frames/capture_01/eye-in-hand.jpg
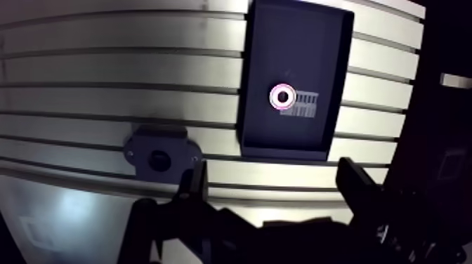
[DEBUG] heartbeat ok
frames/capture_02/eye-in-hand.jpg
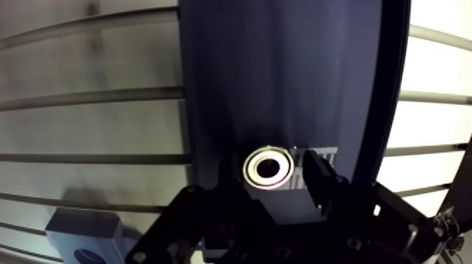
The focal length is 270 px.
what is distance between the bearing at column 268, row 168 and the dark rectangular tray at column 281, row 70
I get 6.7 cm.
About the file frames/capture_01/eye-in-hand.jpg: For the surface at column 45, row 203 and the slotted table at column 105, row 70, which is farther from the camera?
Farther: the surface at column 45, row 203
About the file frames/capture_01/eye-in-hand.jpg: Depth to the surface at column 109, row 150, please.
About 39.4 cm from the camera.
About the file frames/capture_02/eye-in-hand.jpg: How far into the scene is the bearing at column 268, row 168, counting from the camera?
About 18.1 cm.
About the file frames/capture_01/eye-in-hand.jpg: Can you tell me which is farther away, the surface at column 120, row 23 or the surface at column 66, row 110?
Looks like the surface at column 66, row 110.
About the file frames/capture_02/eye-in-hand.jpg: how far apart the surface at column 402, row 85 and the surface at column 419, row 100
Around 2.9 cm.
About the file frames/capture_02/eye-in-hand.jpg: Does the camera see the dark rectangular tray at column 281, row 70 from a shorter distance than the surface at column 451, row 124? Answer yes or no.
yes
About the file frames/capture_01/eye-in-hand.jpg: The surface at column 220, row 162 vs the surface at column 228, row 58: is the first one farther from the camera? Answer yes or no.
yes
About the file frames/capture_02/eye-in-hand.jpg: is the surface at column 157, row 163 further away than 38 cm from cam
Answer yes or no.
no
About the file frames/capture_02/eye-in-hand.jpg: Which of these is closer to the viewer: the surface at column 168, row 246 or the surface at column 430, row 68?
The surface at column 168, row 246, I think.
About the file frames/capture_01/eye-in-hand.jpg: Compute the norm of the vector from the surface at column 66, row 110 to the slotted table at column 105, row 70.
Straight line: 9.6 cm.
